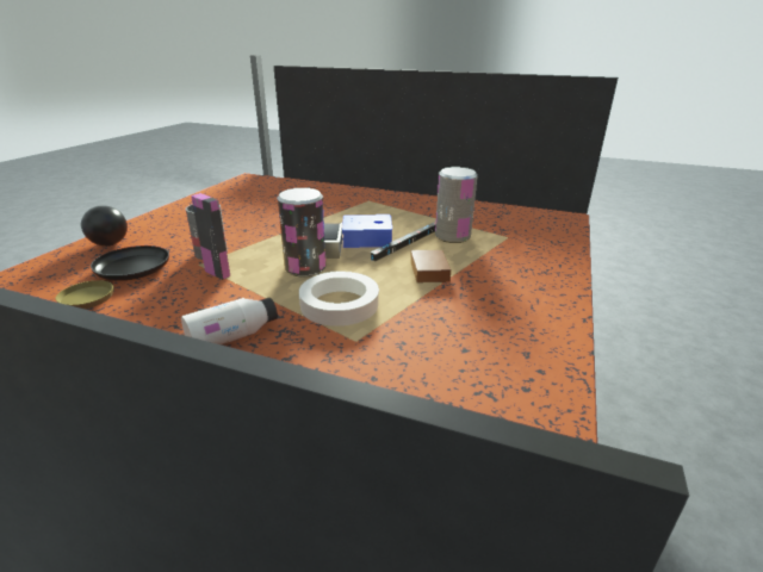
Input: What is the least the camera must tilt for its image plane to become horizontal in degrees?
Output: 62 deg.
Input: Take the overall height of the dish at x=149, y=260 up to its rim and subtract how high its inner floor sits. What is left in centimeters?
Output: 1.3cm.
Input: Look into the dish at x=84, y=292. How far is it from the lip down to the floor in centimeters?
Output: 0.8cm.
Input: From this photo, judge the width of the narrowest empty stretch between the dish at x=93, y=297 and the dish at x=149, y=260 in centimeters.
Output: 0.6cm.
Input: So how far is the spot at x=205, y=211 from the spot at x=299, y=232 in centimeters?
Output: 13.5cm.
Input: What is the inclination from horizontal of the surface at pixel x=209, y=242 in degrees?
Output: 89 deg.
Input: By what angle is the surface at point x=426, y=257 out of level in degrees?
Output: 0 deg.
